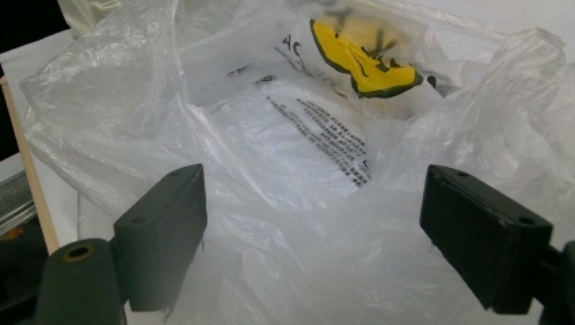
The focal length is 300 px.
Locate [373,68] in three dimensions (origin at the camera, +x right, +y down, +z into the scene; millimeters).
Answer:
(58, -63, 199)

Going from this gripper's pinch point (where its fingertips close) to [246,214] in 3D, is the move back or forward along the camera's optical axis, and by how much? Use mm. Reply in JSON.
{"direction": "forward", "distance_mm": 59}

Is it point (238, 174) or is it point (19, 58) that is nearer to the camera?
point (238, 174)

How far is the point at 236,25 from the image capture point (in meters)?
0.261

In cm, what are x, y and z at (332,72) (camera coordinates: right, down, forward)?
(3.6, -7.1, 23.4)

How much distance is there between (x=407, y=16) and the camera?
0.658 ft

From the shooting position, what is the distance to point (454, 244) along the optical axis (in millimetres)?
82

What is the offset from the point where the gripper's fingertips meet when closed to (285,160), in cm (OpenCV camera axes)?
(-1.0, -0.8, 9.3)

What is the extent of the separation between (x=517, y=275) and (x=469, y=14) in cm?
33.7

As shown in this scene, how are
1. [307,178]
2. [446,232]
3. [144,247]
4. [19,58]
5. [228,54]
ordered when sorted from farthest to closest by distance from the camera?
[19,58] > [228,54] > [307,178] > [446,232] > [144,247]

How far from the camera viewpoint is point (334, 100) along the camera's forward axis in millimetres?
242

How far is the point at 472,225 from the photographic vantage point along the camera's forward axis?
0.248 ft

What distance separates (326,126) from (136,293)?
0.585 feet

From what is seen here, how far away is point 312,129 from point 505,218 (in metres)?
0.163

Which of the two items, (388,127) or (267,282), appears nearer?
(267,282)

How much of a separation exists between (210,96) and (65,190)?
0.447 ft

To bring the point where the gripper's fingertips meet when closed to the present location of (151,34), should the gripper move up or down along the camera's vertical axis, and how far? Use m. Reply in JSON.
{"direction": "up", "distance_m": 0.088}

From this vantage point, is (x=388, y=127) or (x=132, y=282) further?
(x=388, y=127)

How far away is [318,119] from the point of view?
22.9cm

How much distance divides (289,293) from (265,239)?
0.115ft

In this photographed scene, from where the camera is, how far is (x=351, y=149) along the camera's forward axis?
20.4cm

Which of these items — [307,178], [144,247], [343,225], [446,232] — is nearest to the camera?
[144,247]

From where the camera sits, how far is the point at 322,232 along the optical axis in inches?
6.47

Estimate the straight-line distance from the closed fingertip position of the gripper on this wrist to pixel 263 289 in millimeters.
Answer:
64

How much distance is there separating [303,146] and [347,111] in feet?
0.162

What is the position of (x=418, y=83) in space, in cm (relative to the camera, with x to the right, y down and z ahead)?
(8.1, -4.9, 18.2)

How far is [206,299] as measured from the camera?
14.2 cm
